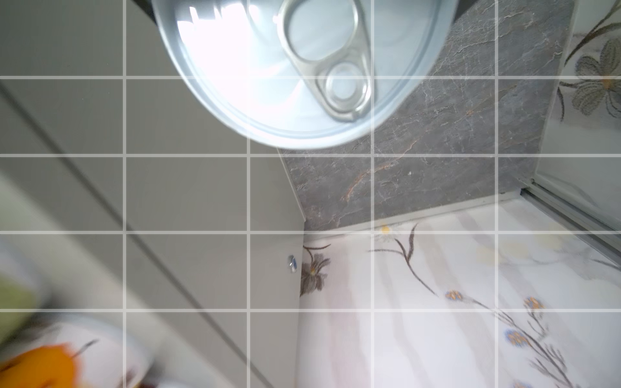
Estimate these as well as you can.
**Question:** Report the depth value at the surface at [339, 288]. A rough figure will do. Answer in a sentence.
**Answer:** I'd say 46 centimeters.

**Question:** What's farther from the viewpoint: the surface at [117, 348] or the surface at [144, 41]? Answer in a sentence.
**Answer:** The more distant is the surface at [144, 41].

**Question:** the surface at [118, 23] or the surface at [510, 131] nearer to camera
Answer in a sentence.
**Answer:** That would be the surface at [118, 23].

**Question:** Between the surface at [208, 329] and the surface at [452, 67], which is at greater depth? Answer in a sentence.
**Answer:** I think the surface at [452, 67].

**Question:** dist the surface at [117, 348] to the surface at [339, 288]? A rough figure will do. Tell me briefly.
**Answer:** Close to 39 centimeters.

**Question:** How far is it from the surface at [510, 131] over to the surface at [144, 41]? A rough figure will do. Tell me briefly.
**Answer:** About 54 centimeters, straight-line.

